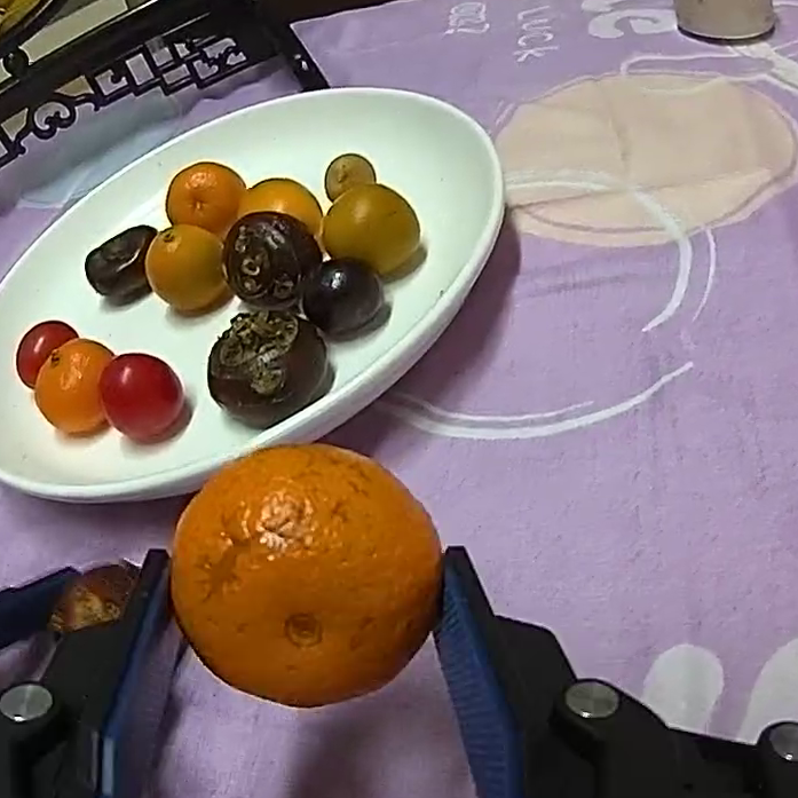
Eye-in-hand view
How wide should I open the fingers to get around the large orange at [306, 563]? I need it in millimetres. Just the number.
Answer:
43
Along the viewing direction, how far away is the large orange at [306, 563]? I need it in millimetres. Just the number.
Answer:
101
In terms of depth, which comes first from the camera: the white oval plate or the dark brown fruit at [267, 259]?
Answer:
dark brown fruit
